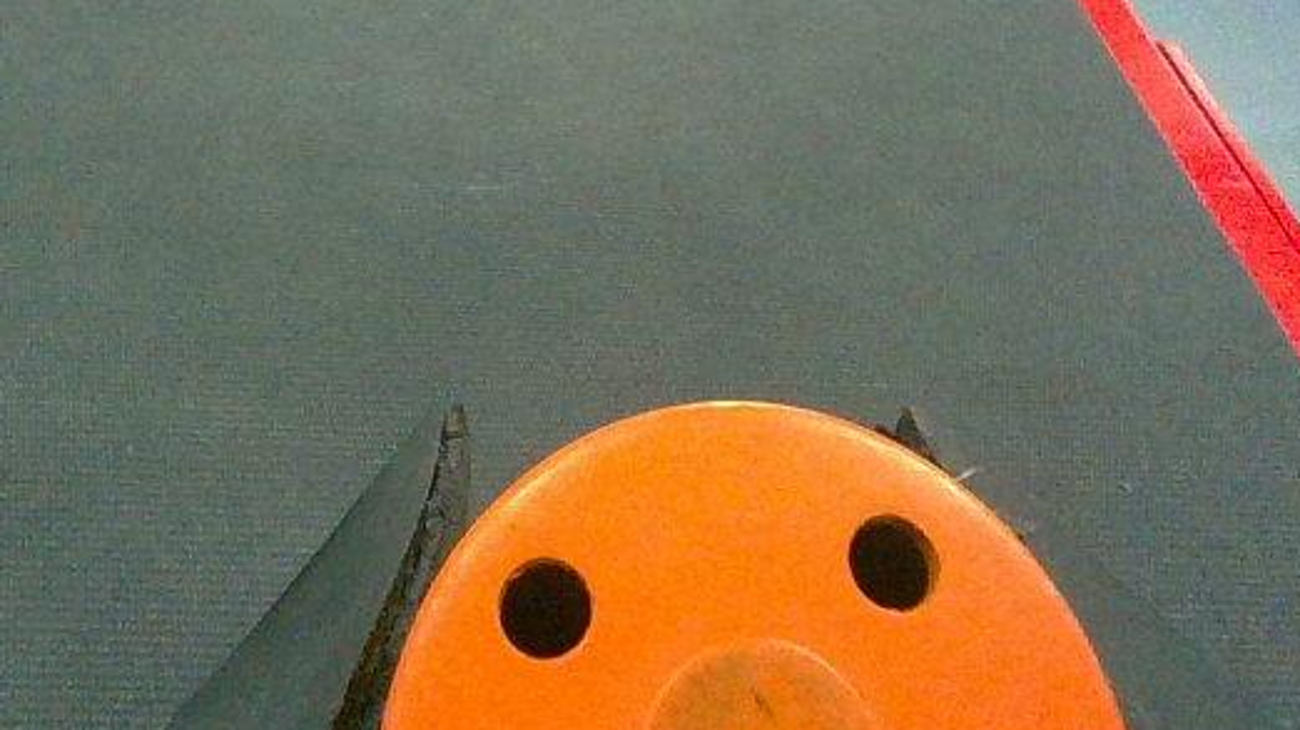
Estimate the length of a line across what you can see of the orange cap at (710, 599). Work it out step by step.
Physical span ≈ 4.3 cm
Edges: (427, 599), (1062, 599)
Span in the image = 1062 - 427 = 635 px
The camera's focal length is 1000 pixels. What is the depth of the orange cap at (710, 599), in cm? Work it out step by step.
Depth = focal length × physical span / span in the image = 1000 × 4.3 / 635 = 6.8 cm
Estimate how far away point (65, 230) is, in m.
0.310
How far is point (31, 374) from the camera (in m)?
0.273
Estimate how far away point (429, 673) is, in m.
0.066
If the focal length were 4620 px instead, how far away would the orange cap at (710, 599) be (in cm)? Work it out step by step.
Depth = focal length × physical span / span in the image = 4620 × 4.3 / 635 = 31.3 cm
